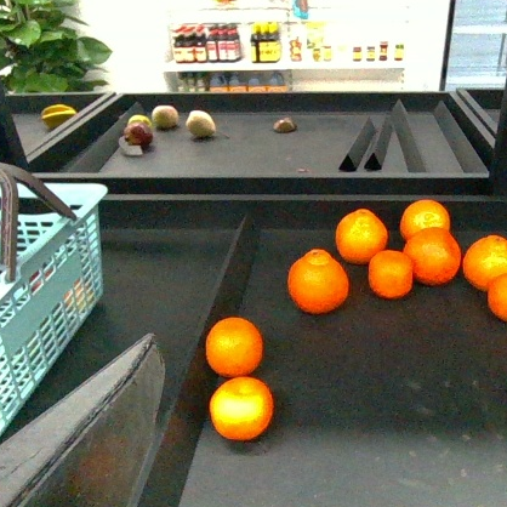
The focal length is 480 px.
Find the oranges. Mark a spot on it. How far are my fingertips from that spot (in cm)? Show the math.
Where the fingertips would meet: at (350, 347), depth ≈ 10.0 cm
Oranges: at (318, 283), depth ≈ 74.4 cm
Ahead = object depth - fingertip depth = 74.4 - 10.0 = 64.4 cm
Right of the fingertips ≈ 0.1 cm
Down from the fingertips ≈ 4.6 cm
Distance = √(ahead² + right² + down²) = √(64.4² + 0.1² + 4.6²) = 64.6 cm
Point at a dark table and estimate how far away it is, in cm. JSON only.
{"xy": [409, 428], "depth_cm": 58.9}
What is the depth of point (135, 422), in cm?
8.7
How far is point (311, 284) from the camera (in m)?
0.745
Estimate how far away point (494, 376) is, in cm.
65.3
